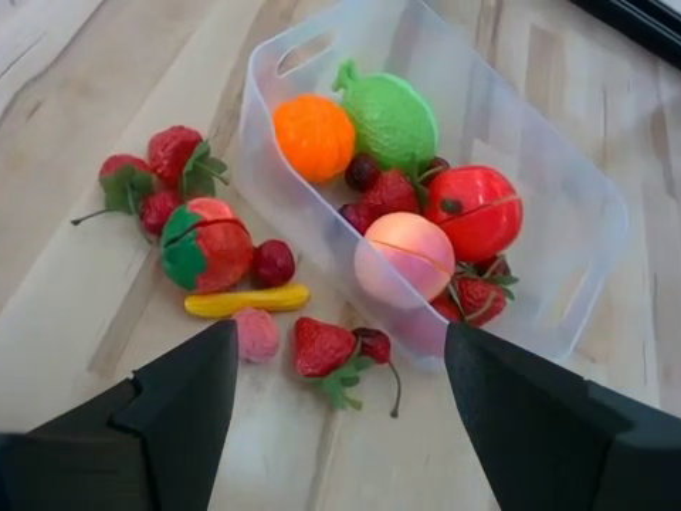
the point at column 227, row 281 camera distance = 219 millimeters
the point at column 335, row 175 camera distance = 273 millimeters
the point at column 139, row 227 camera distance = 231 millimeters
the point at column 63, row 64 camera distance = 251 millimeters
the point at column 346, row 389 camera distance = 246 millimeters
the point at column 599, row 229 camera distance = 394 millimeters
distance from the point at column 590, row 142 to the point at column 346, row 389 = 345 millimeters
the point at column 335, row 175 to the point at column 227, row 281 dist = 96 millimeters
